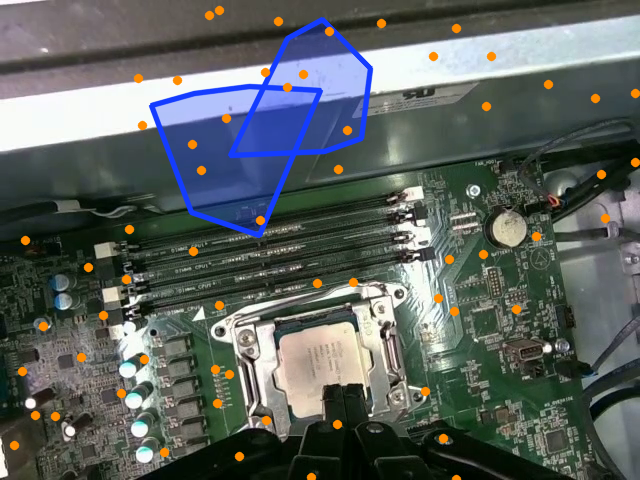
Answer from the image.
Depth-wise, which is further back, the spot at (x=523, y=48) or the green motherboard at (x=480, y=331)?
the green motherboard at (x=480, y=331)
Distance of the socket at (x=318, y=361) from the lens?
19.9 cm
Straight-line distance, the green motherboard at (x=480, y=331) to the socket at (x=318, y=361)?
9.2 cm
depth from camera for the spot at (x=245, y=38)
5.6 cm
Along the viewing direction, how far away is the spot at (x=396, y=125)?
12.4 cm
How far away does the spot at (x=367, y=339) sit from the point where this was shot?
20.3 cm
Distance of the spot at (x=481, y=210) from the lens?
22.0 cm
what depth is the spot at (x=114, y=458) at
19.5 cm
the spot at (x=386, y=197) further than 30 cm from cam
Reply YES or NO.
NO
